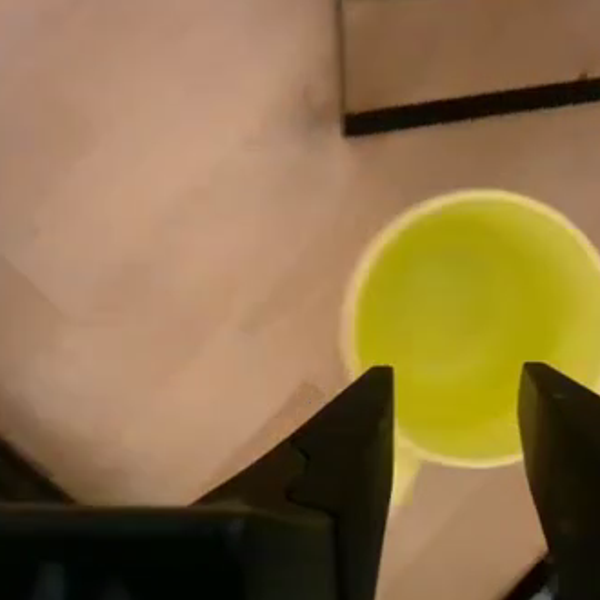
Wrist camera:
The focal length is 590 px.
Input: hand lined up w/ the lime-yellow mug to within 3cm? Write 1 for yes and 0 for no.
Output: 0
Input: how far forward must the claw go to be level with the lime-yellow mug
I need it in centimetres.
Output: 14.3cm.
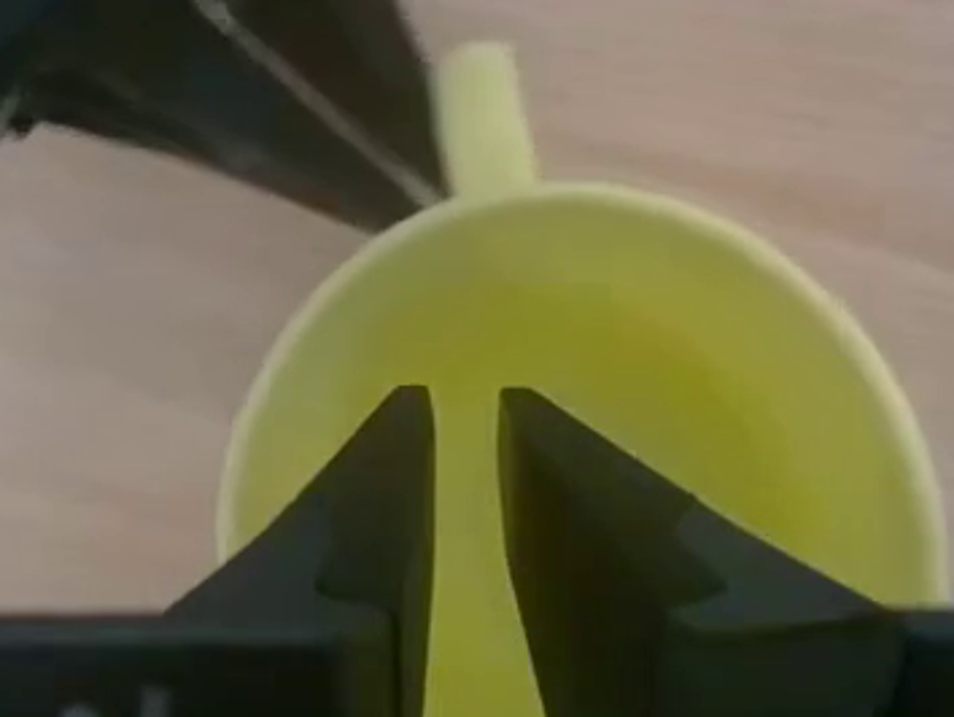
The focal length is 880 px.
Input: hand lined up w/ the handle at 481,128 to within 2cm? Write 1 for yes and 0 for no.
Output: 0
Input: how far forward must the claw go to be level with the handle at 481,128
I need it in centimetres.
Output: 3.9cm.
